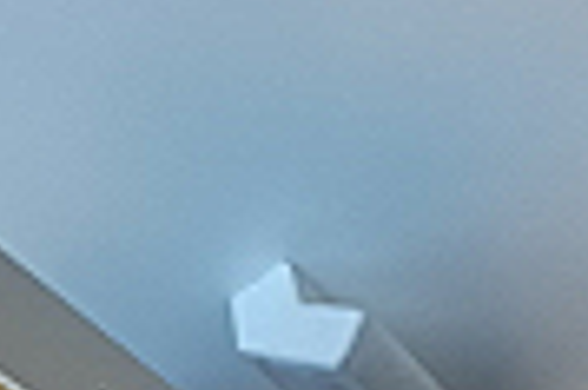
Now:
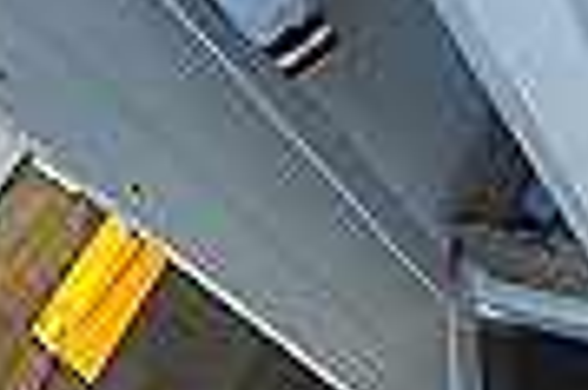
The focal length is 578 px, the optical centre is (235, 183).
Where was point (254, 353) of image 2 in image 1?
out of view
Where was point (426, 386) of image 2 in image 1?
out of view
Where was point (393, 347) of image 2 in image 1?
out of view
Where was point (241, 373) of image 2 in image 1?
out of view
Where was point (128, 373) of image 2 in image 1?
out of view
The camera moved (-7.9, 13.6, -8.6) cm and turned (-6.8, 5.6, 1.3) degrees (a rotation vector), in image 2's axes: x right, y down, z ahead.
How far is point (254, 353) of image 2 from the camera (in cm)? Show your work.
Match in image 1: out of view, so can't triangulate
Depth ~ 154.9 cm
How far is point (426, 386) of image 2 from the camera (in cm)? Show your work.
Match in image 1: out of view, so can't triangulate
Depth ~ 94.8 cm
